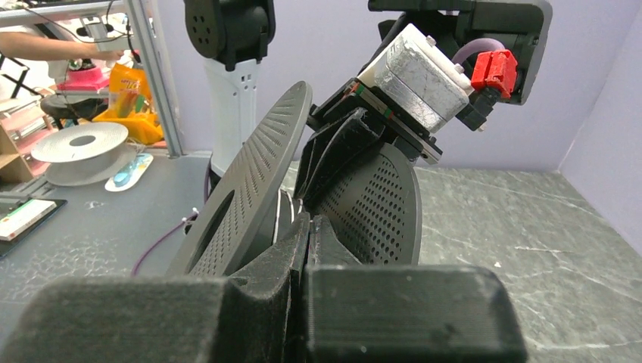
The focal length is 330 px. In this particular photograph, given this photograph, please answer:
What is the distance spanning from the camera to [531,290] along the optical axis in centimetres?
53.1

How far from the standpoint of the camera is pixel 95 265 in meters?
0.563

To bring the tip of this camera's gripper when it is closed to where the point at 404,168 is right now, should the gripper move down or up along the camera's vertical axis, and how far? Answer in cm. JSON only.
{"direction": "up", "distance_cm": 2.5}

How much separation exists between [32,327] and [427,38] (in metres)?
0.165

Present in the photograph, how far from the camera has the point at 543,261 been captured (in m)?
0.583

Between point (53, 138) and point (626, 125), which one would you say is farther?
point (53, 138)

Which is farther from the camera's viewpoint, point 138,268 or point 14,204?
point 14,204

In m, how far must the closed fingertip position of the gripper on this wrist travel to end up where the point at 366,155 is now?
0.080

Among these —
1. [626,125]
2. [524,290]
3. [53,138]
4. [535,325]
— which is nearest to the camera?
[535,325]

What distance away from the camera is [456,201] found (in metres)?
0.726

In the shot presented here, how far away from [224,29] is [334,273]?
40.1cm

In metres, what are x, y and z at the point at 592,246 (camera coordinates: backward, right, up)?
(-0.613, 0.501, -0.126)

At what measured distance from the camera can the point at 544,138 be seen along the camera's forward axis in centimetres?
81.2

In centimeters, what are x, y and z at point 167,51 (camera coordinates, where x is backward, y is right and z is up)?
(-75.9, -37.1, 30.1)

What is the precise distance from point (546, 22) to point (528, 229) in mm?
557

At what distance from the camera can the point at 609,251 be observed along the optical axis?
604mm

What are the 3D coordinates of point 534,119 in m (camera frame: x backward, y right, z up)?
(-0.787, 0.501, 0.145)

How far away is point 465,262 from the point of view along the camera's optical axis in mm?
579

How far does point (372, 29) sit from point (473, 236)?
477 millimetres

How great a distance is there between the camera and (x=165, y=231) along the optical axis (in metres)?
0.633

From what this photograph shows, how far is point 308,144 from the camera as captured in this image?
0.895 ft

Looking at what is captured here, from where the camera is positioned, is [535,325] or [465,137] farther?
[465,137]

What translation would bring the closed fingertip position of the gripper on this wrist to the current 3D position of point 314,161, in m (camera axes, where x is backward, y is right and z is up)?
(-0.112, -0.004, 0.033)

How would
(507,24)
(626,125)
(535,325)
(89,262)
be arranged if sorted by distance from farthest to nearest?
(626,125)
(89,262)
(535,325)
(507,24)

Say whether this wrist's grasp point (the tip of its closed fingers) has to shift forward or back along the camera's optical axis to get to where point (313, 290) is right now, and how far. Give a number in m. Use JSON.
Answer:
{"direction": "back", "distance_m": 0.116}

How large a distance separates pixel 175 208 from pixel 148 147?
1.036 feet

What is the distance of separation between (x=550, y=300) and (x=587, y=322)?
0.050 metres
